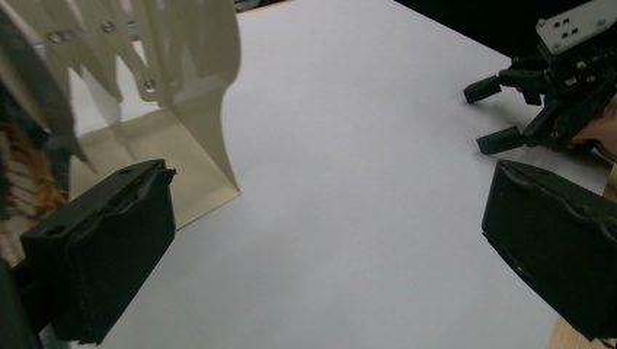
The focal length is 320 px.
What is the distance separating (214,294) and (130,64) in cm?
20.6

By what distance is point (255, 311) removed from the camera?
216 mm

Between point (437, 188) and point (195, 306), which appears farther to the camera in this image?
point (437, 188)

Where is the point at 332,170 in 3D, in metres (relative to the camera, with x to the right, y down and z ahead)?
(0.023, -0.004, 0.306)

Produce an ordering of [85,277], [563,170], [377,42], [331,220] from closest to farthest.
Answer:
1. [85,277]
2. [331,220]
3. [563,170]
4. [377,42]

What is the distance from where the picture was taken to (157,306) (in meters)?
0.210

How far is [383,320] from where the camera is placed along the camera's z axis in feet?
0.731

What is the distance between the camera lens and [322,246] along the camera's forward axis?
25.4 centimetres

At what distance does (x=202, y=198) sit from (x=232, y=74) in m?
0.116

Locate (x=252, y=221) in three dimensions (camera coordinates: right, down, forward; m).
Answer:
(-0.046, 0.039, 0.260)

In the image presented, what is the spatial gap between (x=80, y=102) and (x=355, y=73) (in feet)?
1.032

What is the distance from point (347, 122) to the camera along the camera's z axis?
353mm

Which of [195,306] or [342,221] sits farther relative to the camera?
[342,221]

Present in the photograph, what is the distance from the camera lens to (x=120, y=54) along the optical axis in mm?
262

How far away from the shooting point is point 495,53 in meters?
0.515

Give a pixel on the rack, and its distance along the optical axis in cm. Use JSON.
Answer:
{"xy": [181, 109], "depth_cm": 29.7}

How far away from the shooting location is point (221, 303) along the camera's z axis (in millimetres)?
217

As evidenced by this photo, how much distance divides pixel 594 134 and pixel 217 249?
39.4 cm
